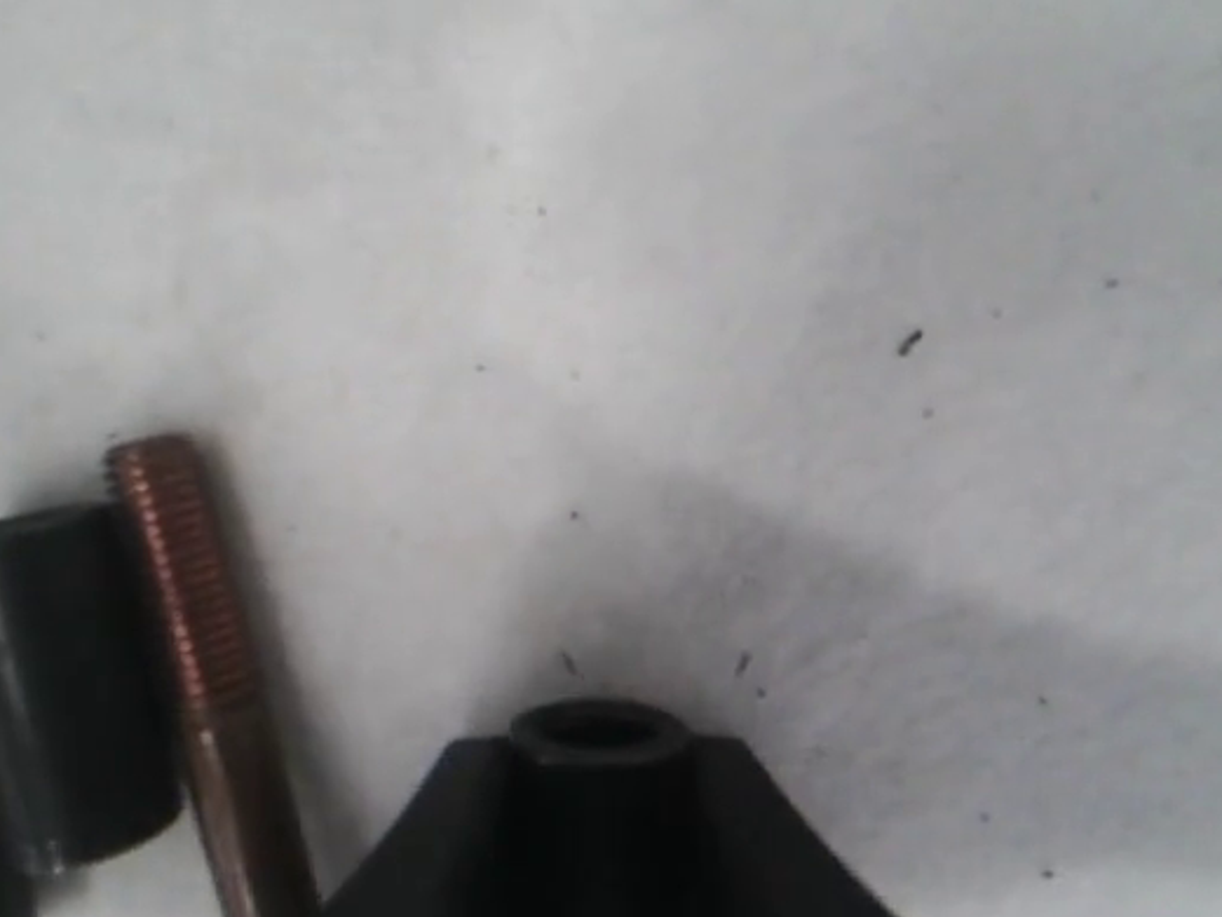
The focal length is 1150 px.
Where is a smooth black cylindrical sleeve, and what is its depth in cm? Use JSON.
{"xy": [34, 596], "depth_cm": 10.6}
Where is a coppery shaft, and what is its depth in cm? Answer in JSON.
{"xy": [233, 756], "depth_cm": 11.3}
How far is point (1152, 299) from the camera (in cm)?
10.8
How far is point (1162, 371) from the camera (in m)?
0.110
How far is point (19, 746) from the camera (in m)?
0.107
